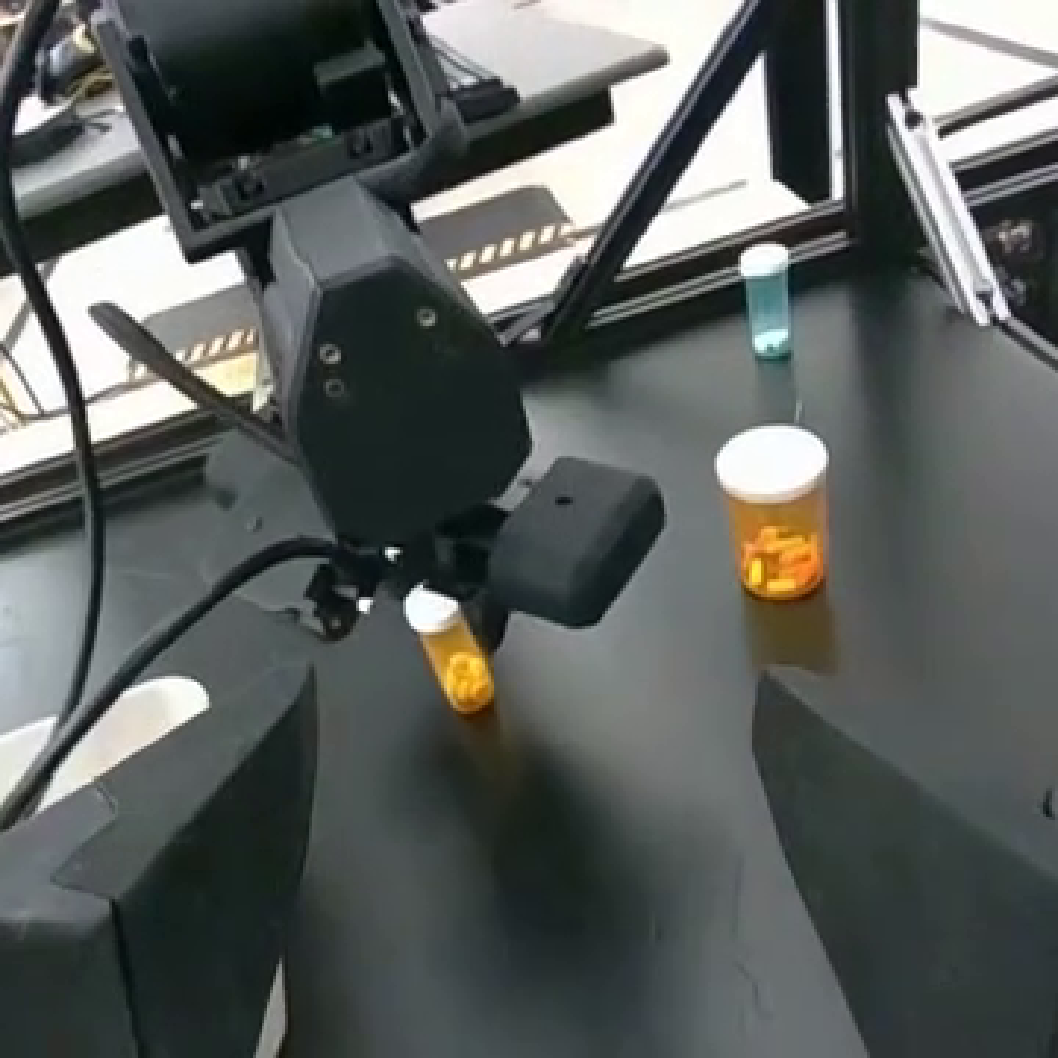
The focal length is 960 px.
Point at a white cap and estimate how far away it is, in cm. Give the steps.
Location: (771, 465)
Opposite edges: (715, 464), (827, 464)
Size in the image = 827 - 715 = 112 px
Physical size ≈ 4.6 cm
Depth = focal length · physical size / size in the image = 960 · 4.6 / 112 = 39.4 cm
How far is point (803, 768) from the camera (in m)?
0.09
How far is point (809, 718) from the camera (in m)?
0.09
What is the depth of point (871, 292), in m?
0.61
